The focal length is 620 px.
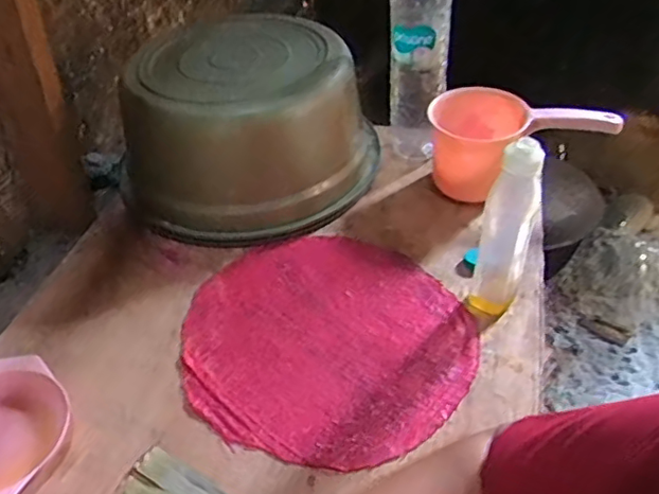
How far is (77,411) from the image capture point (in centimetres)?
67.5

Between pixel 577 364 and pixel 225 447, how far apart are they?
4.855 ft

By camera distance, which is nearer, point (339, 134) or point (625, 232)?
point (339, 134)

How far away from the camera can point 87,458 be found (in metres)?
0.635

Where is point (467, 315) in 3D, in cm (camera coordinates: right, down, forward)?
(16.7, 8.3, 75.1)

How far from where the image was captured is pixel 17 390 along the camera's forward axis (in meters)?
0.680

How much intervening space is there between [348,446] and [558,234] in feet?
3.915

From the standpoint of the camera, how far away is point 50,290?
0.837 metres

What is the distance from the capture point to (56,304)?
810 millimetres

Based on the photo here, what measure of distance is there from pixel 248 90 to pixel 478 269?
1.245 ft

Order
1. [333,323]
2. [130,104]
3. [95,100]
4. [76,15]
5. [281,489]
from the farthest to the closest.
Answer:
[95,100]
[76,15]
[130,104]
[333,323]
[281,489]

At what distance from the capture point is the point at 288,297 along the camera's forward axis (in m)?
0.795

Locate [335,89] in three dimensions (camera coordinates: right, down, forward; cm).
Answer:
(0.8, -22.5, 88.7)

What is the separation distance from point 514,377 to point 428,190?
13.84 inches

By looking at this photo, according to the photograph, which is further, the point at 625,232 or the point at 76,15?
the point at 625,232

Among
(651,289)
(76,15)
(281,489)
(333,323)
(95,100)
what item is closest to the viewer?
(281,489)

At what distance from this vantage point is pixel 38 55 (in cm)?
84.2

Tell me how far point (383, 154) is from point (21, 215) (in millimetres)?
597

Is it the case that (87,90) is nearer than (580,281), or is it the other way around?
(87,90)

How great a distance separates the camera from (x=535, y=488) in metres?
0.409

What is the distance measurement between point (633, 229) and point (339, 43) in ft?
5.338

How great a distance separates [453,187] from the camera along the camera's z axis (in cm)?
94.0

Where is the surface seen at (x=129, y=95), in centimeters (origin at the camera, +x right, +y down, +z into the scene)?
(-27.5, -20.8, 85.5)
